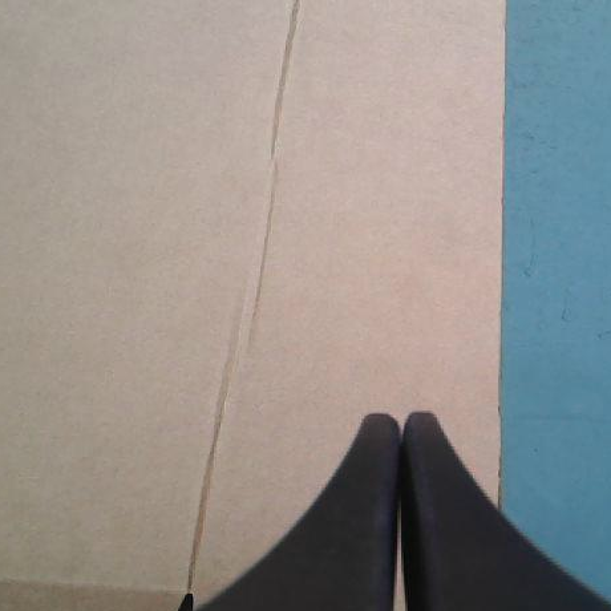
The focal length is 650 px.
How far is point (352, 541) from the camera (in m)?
0.078
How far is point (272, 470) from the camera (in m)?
0.229
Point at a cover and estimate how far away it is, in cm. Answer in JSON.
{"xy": [380, 266], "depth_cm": 26.5}
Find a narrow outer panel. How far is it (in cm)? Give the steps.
Position in the image: (365, 238)
Edge pixels: (262, 294), (500, 297)
Span in pixels = sqrt((500 - 262)^2 + (297 - 294)^2) = 238 px
Actual span ≈ 9.5 cm
Depth = focal length * actual span / span in pixels = 650 * 9.5 / 238 = 25.9 cm
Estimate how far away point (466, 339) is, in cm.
25.6
